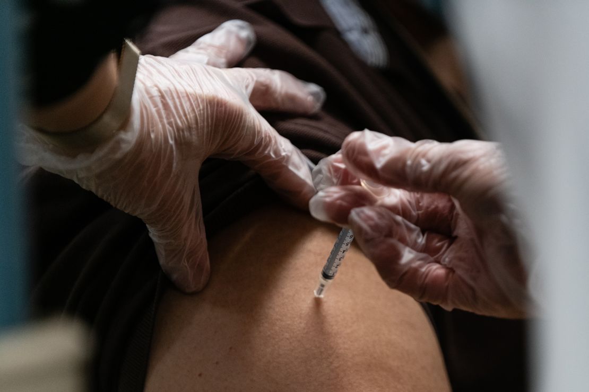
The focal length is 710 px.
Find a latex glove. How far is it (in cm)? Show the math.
Position in the image: (187, 138)
Edge pixels: (110, 202), (288, 74)
Size in pixels = √((288 − 110)² + (202 − 74)²) = 219 px
Actual size ≈ 14.5 cm
Distance from the camera = focal length × actual size / size in pixels = 710 × 14.5 / 219 = 47.0 cm
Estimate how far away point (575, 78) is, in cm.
33.1
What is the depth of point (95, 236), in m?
0.52
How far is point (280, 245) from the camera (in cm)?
51.7
